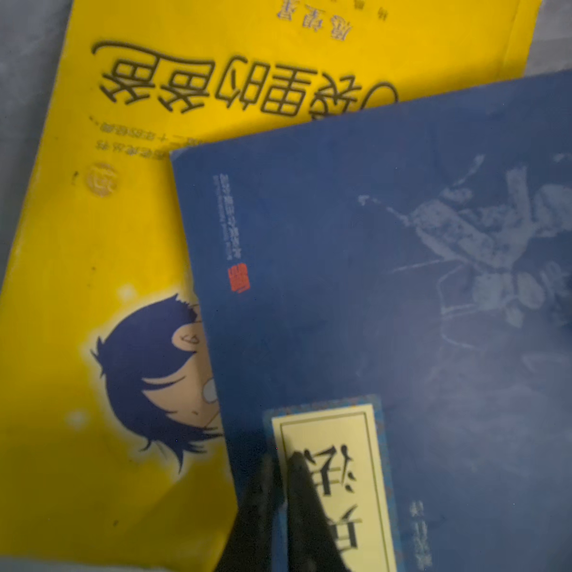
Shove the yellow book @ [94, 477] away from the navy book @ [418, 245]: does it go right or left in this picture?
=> left
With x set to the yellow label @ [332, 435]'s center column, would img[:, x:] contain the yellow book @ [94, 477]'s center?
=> no
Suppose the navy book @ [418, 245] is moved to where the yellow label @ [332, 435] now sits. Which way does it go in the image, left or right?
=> left
